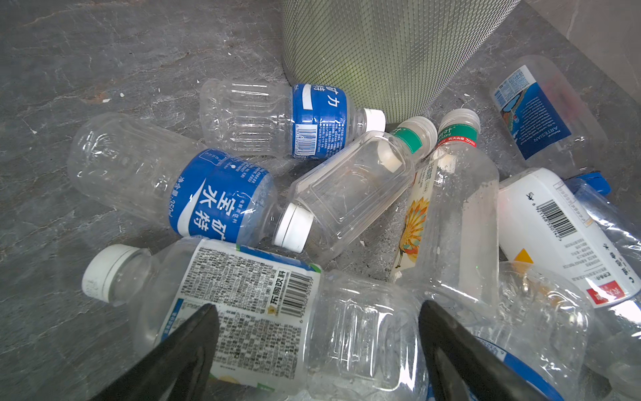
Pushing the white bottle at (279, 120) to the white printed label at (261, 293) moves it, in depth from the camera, closer
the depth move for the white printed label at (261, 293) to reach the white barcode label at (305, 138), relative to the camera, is farther
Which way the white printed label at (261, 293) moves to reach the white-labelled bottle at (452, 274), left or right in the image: right.
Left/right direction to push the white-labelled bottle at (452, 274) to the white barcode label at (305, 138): left.
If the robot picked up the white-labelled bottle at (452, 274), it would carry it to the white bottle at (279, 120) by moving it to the left in the frame.
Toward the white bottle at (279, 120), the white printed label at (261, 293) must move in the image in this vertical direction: up.
